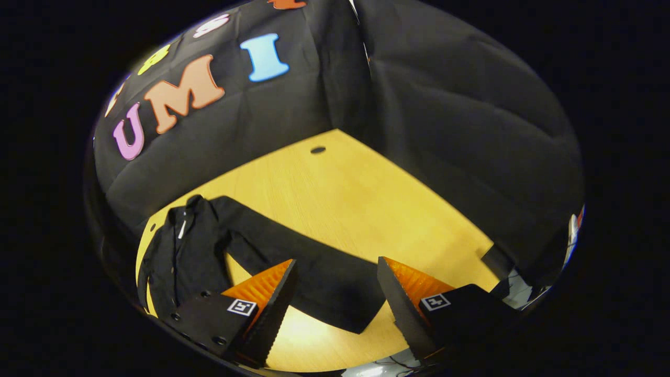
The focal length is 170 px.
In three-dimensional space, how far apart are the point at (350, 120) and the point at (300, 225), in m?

approx 0.786 m

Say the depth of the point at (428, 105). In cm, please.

The point at (428, 105) sits about 57.8 cm away.

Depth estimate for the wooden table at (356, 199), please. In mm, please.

342 mm, roughly.

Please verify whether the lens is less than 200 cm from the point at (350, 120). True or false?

True

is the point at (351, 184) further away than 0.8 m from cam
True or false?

False

